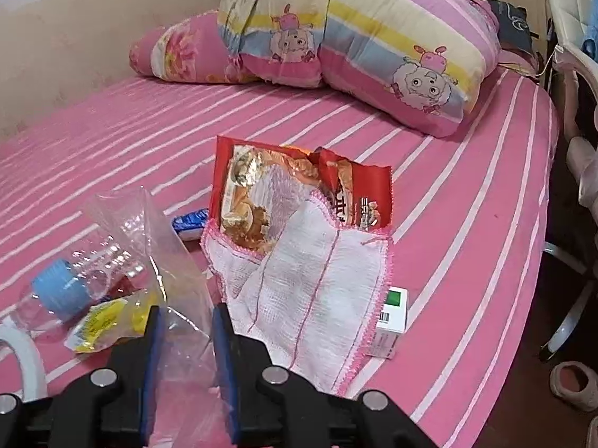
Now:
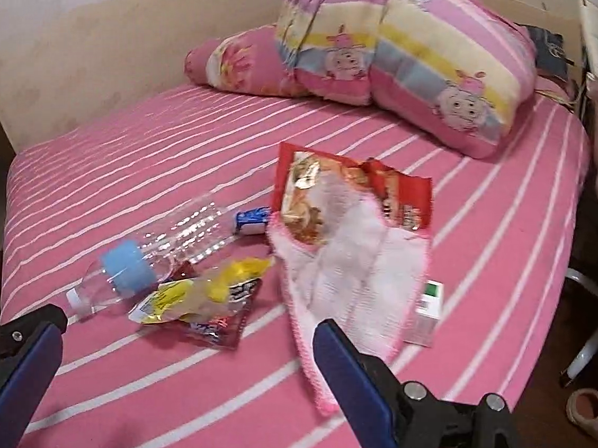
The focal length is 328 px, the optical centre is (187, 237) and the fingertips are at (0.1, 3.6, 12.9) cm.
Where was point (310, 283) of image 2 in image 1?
[254, 297]
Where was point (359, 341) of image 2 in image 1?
[311, 364]
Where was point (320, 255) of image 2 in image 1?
[264, 265]
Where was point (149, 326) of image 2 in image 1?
[82, 355]
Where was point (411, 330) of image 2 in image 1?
[371, 346]
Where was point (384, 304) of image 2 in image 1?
[338, 321]
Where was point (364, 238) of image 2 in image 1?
[312, 245]
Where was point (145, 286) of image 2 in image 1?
[81, 308]
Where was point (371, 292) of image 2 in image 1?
[322, 308]
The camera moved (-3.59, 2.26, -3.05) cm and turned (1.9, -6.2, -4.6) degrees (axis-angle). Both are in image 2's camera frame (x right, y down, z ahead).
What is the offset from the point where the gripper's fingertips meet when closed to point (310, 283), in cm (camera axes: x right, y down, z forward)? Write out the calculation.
In image 1: (254, 297)
Lens distortion: small
Without the rotation = (254, 297) rotated by (-1.9, 6.2, 4.6) degrees = (287, 317)
Shift in y = 317 − 283 = 34 px
Pixels from centre = 317 − 237 = 80 px
Depth = (focal length × move down − pixels from centre × move ahead) ÷ shift = (328 × 2.26 − 80 × (-3.05)) ÷ 34 = (741.28 − (-244)) ÷ 34 = 985.28 ÷ 34 = 29.0 cm
Right of the camera ≈ 11.5 cm
Down from the camera ≈ 4.3 cm
Offset = (right, down, depth) − fingertips = (11.5, 4.3, 29.0) − (0.1, 3.6, 12.9) = (11.4, 0.7, 16.1) cm
If I closed now, would that point be between the fingertips? no
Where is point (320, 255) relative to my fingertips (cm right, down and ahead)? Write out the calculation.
In image 1: (264, 265)
Lens distortion: small
Without the rotation = (264, 265) rotated by (-1.9, 6.2, 4.6) degrees = (300, 285)
Shift in y = 285 − 255 = 30 px
Pixels from centre = 285 − 237 = 48 px
Depth = (focal length × move down − pixels from centre × move ahead) ÷ shift = (328 × 2.26 − 48 × (-3.05)) ÷ 30 = (741.28 − (-146.4)) ÷ 30 = 887.68 ÷ 30 = 29.6 cm
Right of the camera ≈ 12.8 cm
Down from the camera ≈ 1.7 cm
Offset = (right, down, depth) − fingertips = (12.8, 1.7, 29.6) − (0.1, 3.6, 12.9) = (12.7, -1.9, 16.7) cm
If I closed now, would that point be between the fingertips? no
